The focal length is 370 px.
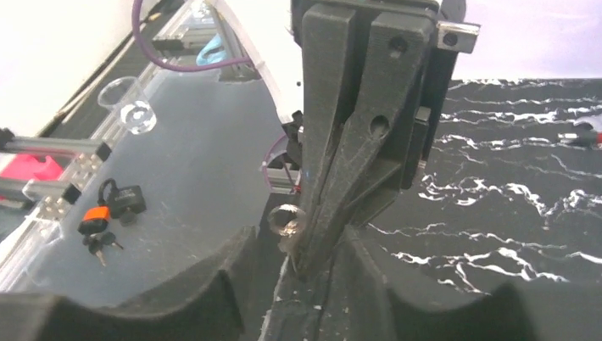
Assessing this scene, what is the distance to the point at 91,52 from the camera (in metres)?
2.36

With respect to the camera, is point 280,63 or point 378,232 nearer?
point 280,63

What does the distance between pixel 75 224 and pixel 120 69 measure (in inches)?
80.58

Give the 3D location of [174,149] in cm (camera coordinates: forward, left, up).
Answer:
(72.5, 24.8, 4.0)

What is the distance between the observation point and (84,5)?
89.98 inches

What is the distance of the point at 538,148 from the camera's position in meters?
0.55

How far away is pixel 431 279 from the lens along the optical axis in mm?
85

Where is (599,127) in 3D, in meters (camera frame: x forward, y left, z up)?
(0.545, -0.450, 0.064)

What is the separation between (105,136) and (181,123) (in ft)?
0.56

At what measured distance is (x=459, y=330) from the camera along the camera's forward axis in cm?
6.2

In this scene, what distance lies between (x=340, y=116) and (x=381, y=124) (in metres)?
0.02

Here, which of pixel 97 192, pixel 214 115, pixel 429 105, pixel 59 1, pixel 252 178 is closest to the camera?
pixel 429 105

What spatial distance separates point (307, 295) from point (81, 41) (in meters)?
2.47

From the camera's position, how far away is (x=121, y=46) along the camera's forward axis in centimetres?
256.0

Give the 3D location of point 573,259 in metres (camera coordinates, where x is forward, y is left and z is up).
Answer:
(0.435, -0.332, -0.109)

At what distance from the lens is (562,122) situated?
572mm

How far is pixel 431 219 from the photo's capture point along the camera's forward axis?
51.2 centimetres

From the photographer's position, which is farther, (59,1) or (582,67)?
(59,1)

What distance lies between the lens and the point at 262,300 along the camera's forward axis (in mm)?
484

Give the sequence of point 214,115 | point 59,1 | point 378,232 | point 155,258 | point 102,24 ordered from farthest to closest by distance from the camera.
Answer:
point 102,24 > point 59,1 > point 214,115 > point 155,258 > point 378,232

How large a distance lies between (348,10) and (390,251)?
0.10m

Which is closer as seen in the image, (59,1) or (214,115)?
(214,115)

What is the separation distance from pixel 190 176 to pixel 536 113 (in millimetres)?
599
